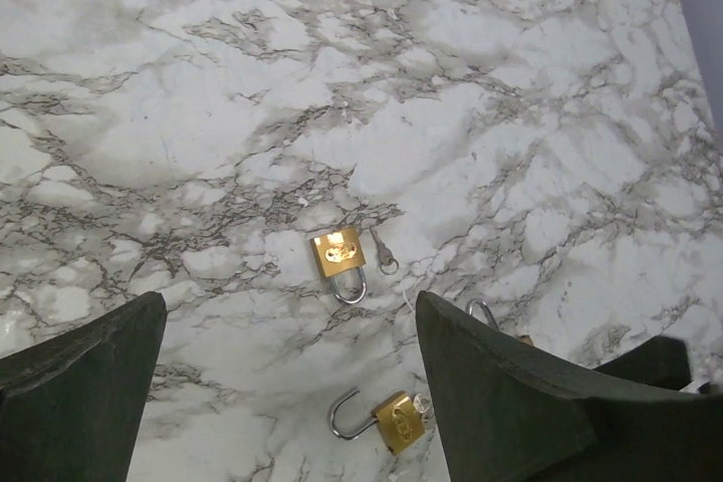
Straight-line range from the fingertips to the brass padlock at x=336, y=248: 18 cm.
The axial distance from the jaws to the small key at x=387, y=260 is 14 cm.
